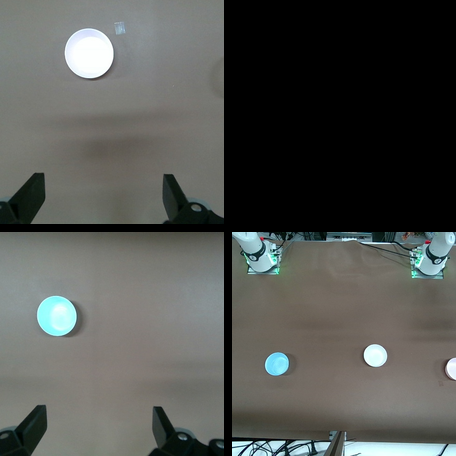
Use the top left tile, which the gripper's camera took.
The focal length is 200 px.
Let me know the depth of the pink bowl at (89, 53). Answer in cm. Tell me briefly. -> About 52.3 centimetres from the camera.
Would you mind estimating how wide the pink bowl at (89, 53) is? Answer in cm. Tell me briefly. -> About 12.5 centimetres.
